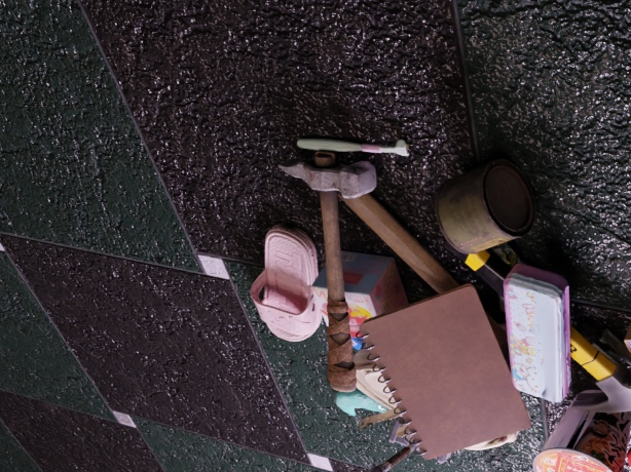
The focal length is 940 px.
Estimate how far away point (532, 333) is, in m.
1.121
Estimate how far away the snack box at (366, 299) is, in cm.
128.5
